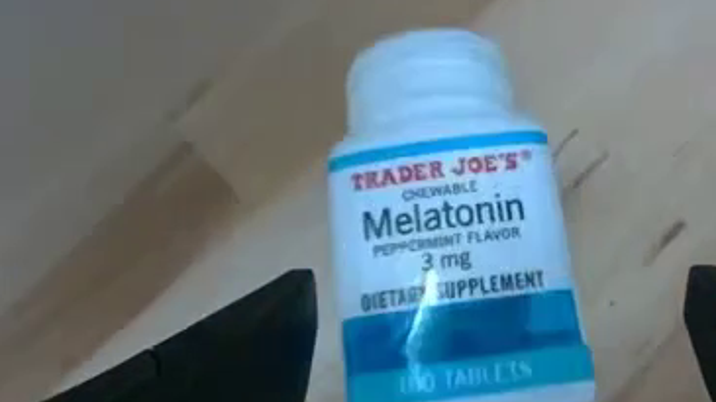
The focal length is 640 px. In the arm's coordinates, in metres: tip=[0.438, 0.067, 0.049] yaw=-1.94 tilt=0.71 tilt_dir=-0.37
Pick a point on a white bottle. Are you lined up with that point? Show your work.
White bottle: pixel (454, 244)
Spot straight below the gripper: (497, 309)
Error right in the picture: about -0.008 m
Error up in the picture: about 0.012 m
Picture right, in the arm's axes = (cos(yaw), sin(yaw)) = (cos(-1.94), sin(-1.94)) = (-0.361, -0.933)
Picture up, in the arm's axes = (-sin(yaw), cos(yaw)) = (0.933, -0.361)
Move = error right * picture right + error up * picture up = -0.008 * (-0.361, -0.933) + 0.012 * (0.933, -0.361) = (0.014, 0.003) m
Goal = tip + move = (0.438, 0.067) + (0.014, 0.003) = (0.452, 0.070) m
Distance to move = sqrt(0.014^2 + 0.003^2) = 0.014 m
Lined up (within 0.02 m)? 0.014 < 0.02, so yes
